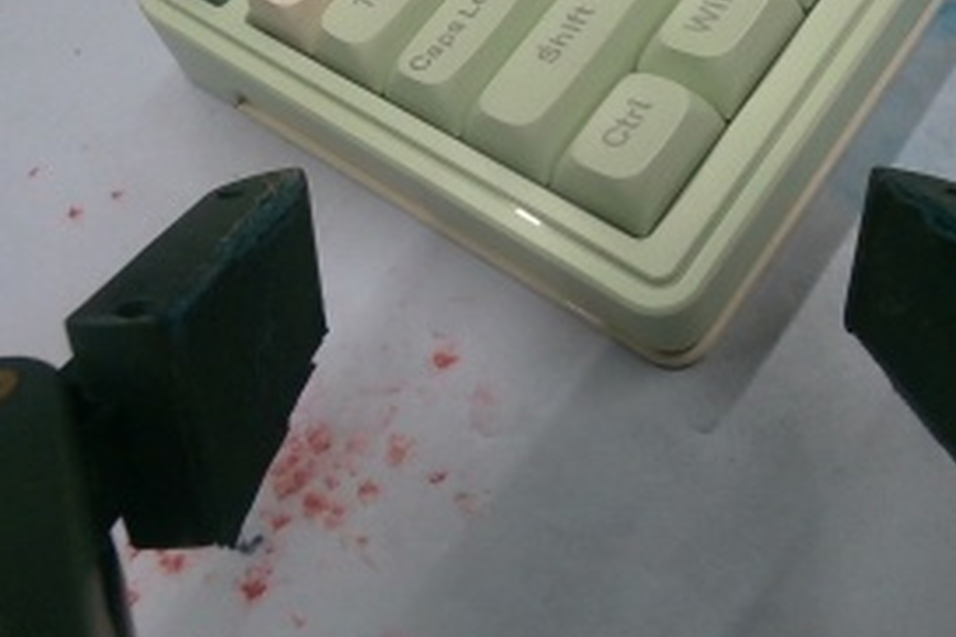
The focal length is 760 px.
Input: Compared with the spot now at the image centre, does the Ctrl key near (632, 159) slip out of the picture earlier or later when the camera turns right?
Output: later
Input: After a quarter turn to the left, which edge would the Ctrl key near (632, 159) be closer to, the top or bottom?
Output: top
